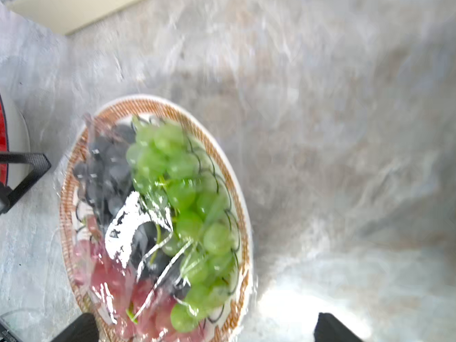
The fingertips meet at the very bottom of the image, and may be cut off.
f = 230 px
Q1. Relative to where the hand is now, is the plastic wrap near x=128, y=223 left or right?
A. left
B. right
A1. A

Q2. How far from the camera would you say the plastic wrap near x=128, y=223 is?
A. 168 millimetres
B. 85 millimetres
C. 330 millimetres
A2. A

